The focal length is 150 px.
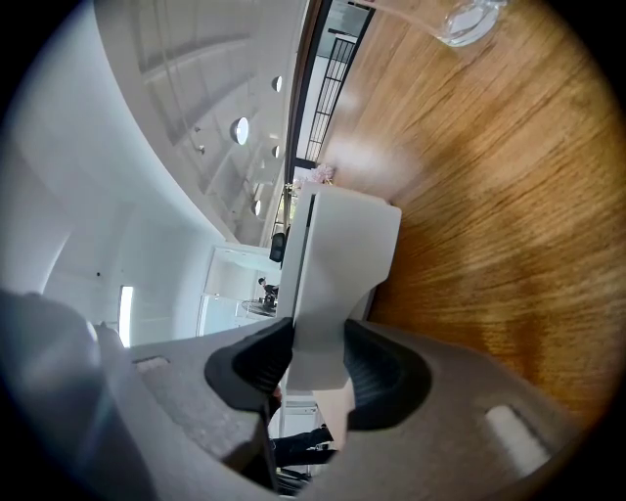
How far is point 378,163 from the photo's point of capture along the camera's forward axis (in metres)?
0.152

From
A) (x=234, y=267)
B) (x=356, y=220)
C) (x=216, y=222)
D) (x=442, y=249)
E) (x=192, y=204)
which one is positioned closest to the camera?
(x=442, y=249)

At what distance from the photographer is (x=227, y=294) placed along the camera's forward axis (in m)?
3.026

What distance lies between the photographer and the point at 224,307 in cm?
243.2

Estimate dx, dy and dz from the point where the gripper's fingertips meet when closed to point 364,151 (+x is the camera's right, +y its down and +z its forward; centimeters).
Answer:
(7.9, -19.8, 8.6)

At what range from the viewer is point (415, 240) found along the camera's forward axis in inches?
3.61

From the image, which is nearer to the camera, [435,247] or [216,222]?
[435,247]

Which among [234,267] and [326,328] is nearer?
[326,328]

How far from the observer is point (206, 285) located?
244.0 cm

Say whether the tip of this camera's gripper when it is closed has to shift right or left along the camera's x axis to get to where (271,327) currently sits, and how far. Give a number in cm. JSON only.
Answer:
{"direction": "left", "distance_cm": 2.2}

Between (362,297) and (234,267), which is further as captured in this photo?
(234,267)

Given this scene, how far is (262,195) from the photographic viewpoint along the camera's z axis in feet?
17.852

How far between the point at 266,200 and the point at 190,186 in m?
4.269

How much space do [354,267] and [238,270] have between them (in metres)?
3.912

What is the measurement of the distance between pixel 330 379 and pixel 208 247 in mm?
3319

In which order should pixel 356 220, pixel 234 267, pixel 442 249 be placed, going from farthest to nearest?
1. pixel 234 267
2. pixel 356 220
3. pixel 442 249

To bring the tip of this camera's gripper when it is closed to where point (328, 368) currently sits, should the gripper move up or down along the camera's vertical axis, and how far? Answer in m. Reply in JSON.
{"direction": "down", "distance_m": 0.052}

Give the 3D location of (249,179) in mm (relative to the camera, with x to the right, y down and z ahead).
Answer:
(-2570, -2623, 5117)

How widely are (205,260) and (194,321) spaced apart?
1.213m

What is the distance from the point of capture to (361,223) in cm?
10.1

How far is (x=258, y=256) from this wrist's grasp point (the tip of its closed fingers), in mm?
3076

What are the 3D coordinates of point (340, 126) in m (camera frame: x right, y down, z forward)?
(0.075, -0.368, 0.372)

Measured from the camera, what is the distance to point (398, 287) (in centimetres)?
10.0

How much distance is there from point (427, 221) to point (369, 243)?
43 mm

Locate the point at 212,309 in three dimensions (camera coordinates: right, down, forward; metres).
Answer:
(-1.996, 1.206, 2.365)

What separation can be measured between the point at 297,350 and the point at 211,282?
3.355 metres

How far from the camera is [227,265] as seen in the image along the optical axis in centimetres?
321.4
